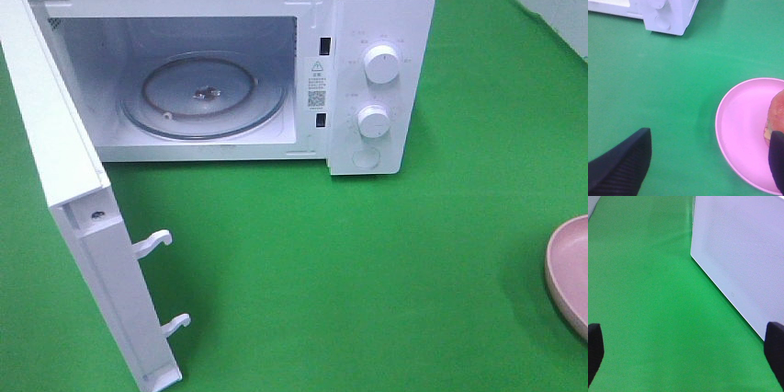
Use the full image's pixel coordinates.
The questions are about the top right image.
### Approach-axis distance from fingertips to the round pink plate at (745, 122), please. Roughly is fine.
About 22 cm.

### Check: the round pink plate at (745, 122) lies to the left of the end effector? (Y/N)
N.

